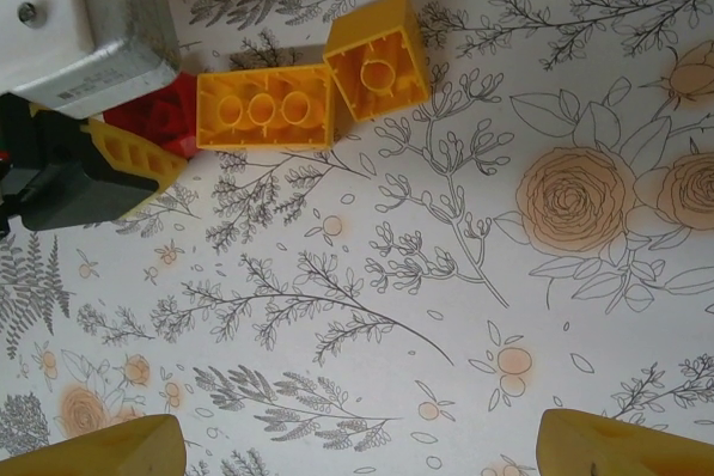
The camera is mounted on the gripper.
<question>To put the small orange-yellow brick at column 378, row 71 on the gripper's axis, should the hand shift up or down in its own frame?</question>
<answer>Up.</answer>
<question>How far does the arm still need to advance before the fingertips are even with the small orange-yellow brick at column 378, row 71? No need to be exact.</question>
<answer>12 cm.</answer>
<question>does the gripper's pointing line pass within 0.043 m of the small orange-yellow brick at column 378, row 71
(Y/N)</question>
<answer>N</answer>
